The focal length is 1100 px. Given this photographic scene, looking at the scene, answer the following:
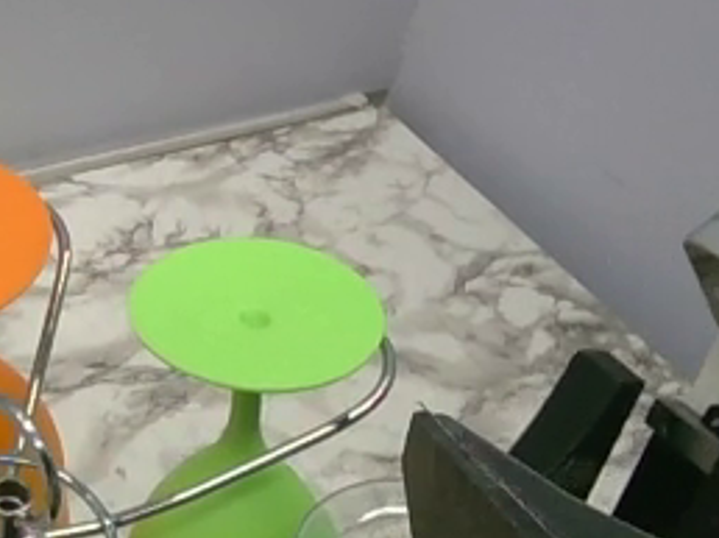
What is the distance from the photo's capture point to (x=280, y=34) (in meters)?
0.977

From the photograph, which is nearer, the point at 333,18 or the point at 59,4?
the point at 59,4

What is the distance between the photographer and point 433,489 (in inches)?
5.48

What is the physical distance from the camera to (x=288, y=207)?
93.5cm

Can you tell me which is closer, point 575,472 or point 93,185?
point 575,472

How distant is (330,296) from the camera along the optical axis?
33.5 cm

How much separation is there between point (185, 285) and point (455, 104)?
0.781 m

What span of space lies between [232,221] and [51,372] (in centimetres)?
23.3

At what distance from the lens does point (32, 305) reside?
30.01 inches

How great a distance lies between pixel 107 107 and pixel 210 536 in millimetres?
608

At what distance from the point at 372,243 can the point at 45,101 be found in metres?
0.292

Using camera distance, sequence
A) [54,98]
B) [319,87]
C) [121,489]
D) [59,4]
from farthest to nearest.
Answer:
[319,87] > [54,98] > [59,4] > [121,489]

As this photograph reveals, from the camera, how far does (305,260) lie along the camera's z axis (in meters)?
0.347

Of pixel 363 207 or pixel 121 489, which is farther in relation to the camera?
pixel 363 207

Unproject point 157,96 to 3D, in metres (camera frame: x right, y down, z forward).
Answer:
(-0.173, -0.148, 0.926)

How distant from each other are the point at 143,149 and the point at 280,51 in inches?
6.13

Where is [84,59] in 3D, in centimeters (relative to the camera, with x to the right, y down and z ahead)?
(-21.6, -16.6, 84.6)

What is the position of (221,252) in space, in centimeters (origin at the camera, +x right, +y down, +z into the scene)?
(-4.4, -0.5, 34.3)

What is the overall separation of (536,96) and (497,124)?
5.3 centimetres

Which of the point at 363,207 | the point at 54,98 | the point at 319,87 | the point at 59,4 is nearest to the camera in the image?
the point at 59,4

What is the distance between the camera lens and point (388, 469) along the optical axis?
2.449ft

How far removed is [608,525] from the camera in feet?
0.355

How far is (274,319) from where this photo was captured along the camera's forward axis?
1.062 ft
